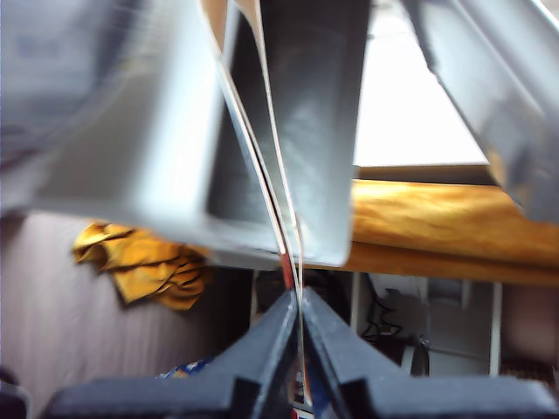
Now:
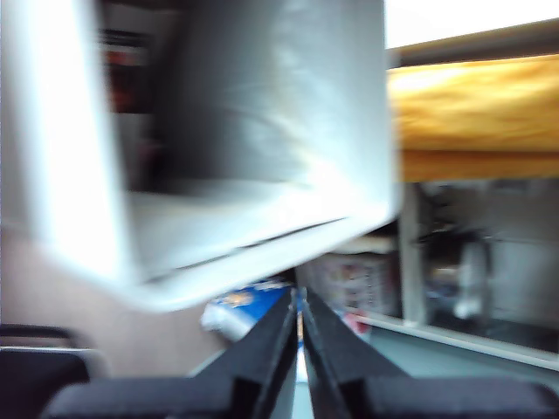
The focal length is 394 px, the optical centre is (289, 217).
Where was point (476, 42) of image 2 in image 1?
[419, 171]
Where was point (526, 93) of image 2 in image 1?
[451, 209]
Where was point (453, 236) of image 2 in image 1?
[397, 338]
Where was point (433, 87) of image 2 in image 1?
[385, 196]
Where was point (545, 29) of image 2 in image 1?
[469, 168]
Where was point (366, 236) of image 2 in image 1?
hidden
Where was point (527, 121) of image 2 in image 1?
[452, 230]
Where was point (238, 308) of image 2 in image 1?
hidden
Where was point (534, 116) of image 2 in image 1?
[457, 227]
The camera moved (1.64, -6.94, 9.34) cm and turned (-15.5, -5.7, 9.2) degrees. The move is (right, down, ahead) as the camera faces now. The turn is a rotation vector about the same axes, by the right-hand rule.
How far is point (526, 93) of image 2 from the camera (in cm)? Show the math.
Match in image 1: (451, 209)
Lens distortion: small
Corrected for the turn = (451, 209) rotated by (15.5, 5.7, -9.2) degrees = (497, 64)
Parallax in x = 497 - 526 = -29 px
Pixels from centre = 497 - 289 = 208 px
Depth = (focal length * move right - pixels from centre * move ahead) / parallax = (394 * 1.64 - 208 * 9.34) / (-29) = (646.16 - 1942.72) / (-29) = -1296.56 / (-29) = 44.7 cm
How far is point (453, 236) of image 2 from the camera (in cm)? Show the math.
Match in image 1: (397, 338)
Lens distortion: small
Corrected for the turn = (397, 338) rotated by (15.5, 5.7, -9.2) degrees = (445, 209)
Parallax in y = 209 - 236 = -27 px
Pixels from centre = 209 - 217 = -8 px
Depth = (focal length * move down - pixels from centre * move ahead) / parallax = (394 * (-6.94) - (-8) * 9.34) / (-27) = (-2734.36 - (-74.72)) / (-27) = -2659.64 / (-27) = 98.5 cm
